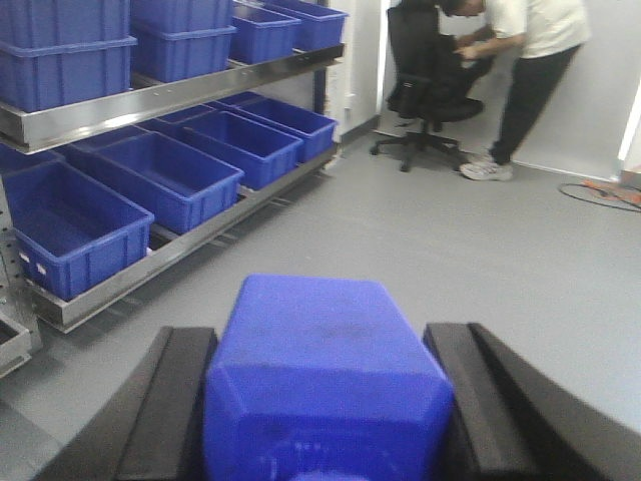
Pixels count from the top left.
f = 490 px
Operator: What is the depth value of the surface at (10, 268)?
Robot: 1.288 m
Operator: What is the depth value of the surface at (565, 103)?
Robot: 3.030 m
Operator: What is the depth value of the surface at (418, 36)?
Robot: 2.977 m
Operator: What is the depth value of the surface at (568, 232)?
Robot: 2.404 m
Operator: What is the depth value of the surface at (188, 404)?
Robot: 0.086 m
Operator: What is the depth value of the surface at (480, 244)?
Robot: 2.258 m
